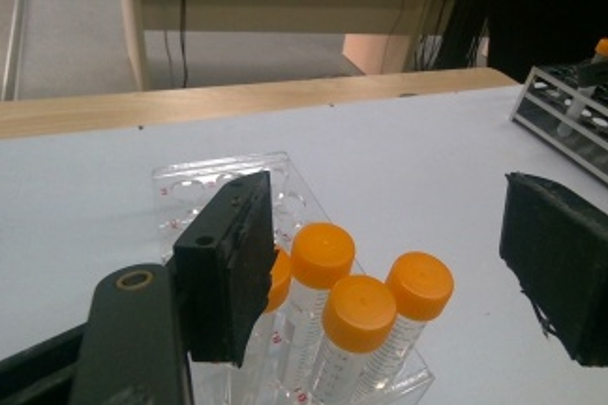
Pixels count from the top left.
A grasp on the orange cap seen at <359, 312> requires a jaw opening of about 2.0 cm.
